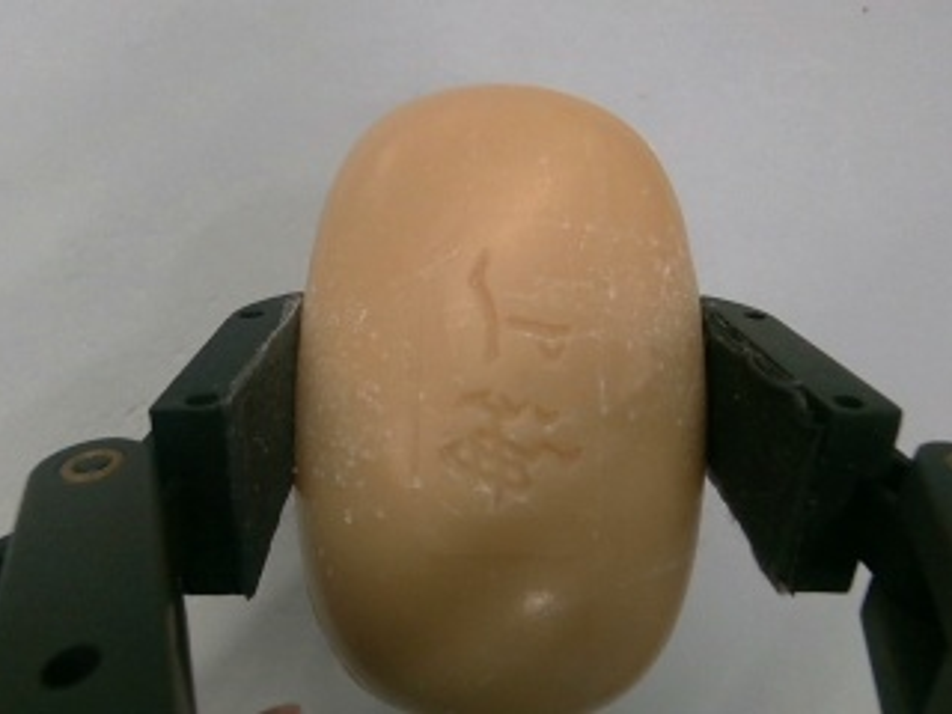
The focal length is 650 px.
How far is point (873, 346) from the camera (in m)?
0.147
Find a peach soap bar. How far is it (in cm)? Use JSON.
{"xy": [501, 364], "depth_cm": 8.2}
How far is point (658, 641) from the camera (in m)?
0.089
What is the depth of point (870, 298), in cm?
14.9
